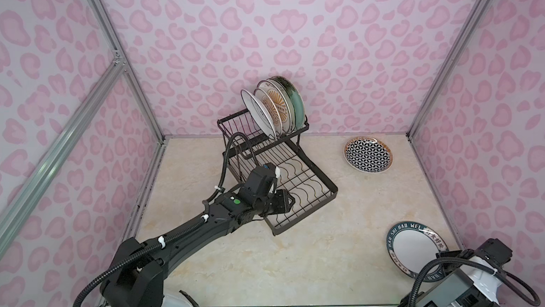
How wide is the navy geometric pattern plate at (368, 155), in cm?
20.3
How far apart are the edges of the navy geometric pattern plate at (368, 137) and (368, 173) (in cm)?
17.3
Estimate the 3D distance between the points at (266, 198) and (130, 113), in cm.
70.2
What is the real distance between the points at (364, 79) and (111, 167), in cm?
100.3
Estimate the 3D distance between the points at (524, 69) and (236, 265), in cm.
100.8
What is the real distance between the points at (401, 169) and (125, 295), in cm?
104.6
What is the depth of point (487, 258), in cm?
60.4
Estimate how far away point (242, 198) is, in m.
0.64
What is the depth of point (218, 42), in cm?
93.9
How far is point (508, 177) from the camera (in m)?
0.78
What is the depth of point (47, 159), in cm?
63.9
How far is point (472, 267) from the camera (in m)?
0.51
